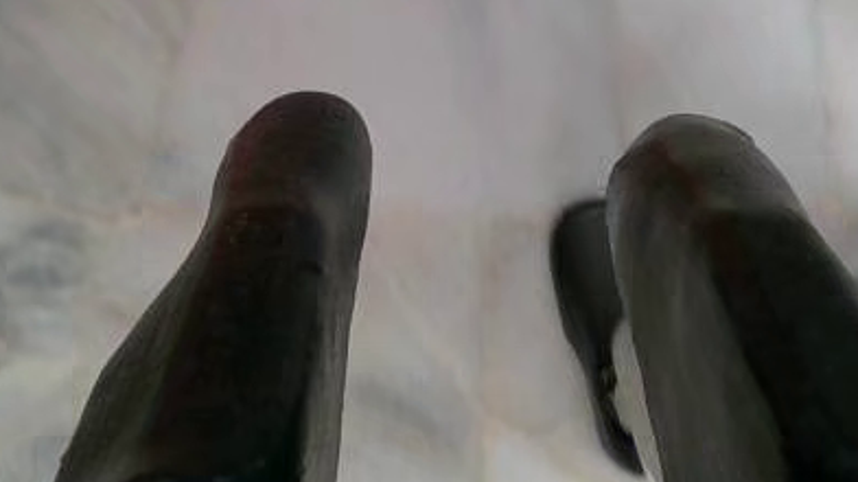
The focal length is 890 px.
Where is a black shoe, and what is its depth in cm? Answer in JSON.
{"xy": [581, 257], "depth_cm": 63.7}
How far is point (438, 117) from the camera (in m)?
0.678
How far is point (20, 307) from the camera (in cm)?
69.4
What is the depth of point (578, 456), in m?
0.655
